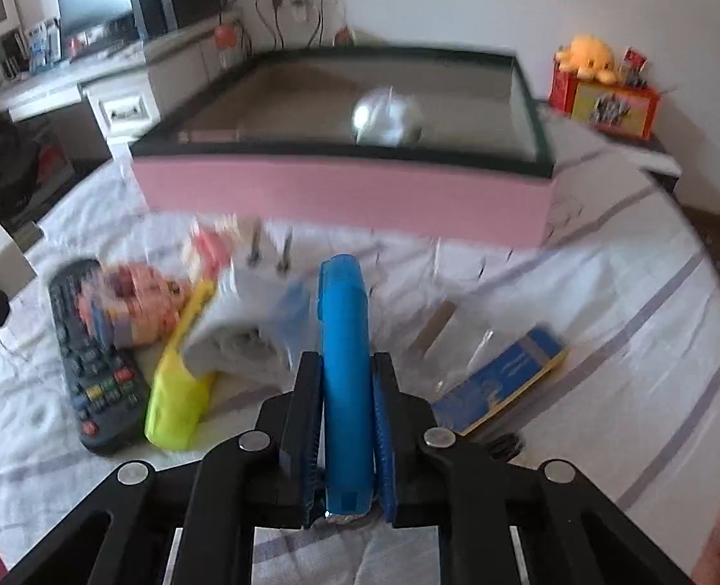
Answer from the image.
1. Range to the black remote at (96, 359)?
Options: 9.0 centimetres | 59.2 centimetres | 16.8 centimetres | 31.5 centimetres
16.8 centimetres
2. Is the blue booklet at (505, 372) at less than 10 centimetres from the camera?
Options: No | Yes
No
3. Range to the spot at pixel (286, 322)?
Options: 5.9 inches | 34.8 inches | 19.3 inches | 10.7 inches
5.9 inches
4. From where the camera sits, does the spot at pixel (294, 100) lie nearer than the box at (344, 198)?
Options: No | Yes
No
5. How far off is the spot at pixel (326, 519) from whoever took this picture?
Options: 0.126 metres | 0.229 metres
0.126 metres
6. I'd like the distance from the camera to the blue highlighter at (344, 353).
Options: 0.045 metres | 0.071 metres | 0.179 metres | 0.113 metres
0.113 metres
